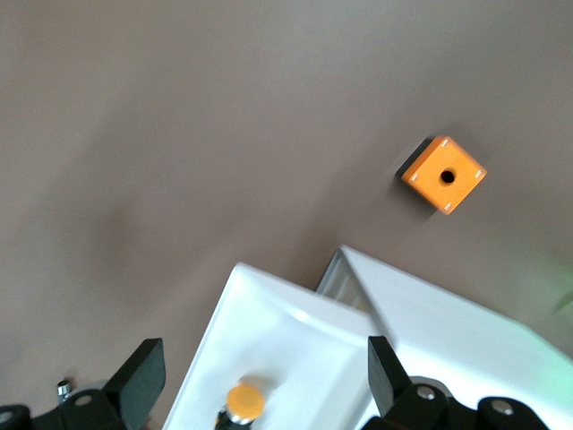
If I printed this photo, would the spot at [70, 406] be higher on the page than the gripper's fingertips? No.
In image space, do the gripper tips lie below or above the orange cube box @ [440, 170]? Below.
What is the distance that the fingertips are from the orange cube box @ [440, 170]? 38.3 cm.
